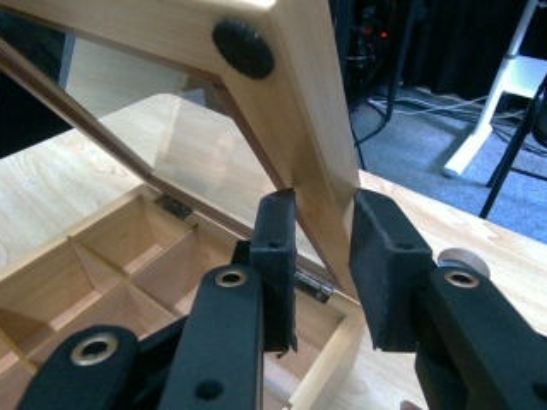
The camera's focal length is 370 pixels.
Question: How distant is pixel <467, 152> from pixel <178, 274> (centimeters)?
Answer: 153.4 centimeters

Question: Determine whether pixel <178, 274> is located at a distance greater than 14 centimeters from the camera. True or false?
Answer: true

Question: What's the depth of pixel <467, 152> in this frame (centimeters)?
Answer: 152.4 centimeters

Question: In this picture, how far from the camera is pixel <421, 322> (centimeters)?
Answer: 7.4 centimeters

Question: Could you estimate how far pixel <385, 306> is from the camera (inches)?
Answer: 3.1 inches

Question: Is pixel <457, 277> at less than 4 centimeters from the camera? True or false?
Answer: false

